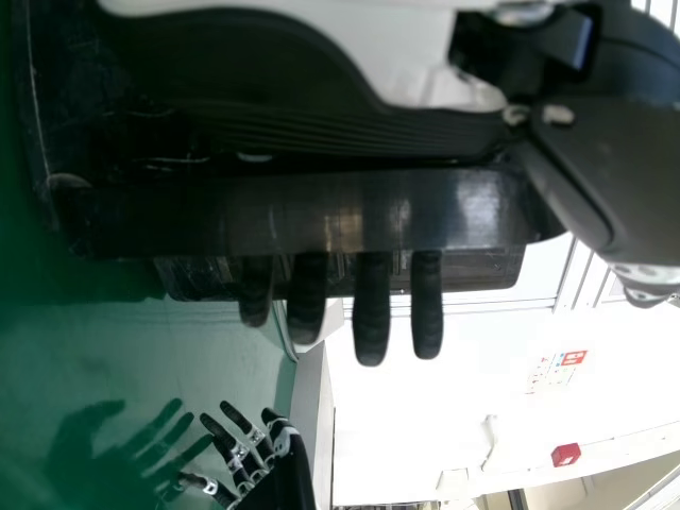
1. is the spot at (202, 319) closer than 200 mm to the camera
no
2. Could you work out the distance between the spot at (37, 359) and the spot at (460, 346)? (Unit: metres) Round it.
0.92 m
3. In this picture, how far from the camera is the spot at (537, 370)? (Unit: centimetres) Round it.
101 cm
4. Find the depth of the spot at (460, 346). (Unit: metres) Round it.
0.96 m
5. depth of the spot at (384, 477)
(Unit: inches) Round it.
49 in
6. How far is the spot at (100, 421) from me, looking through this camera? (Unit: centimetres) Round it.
21 cm
